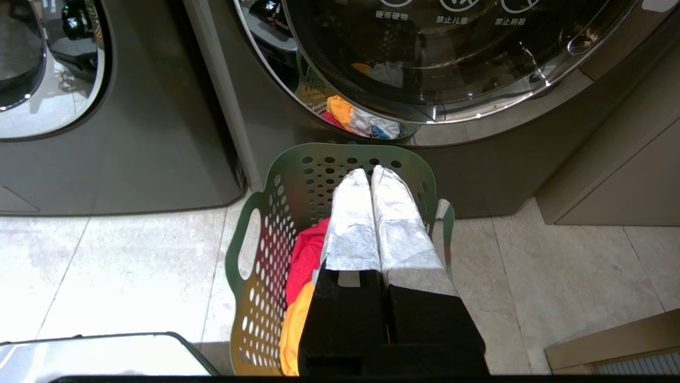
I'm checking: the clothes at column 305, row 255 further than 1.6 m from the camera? nope
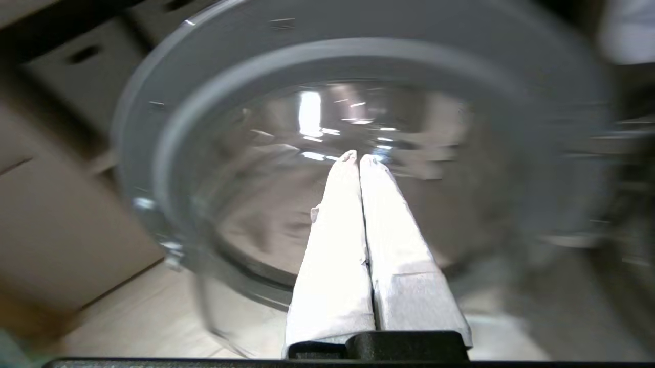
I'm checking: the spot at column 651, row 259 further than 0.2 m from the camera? yep
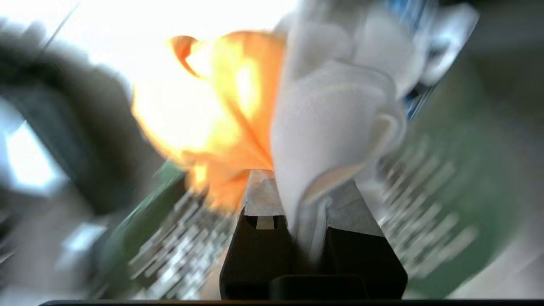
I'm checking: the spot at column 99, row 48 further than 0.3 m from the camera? yep
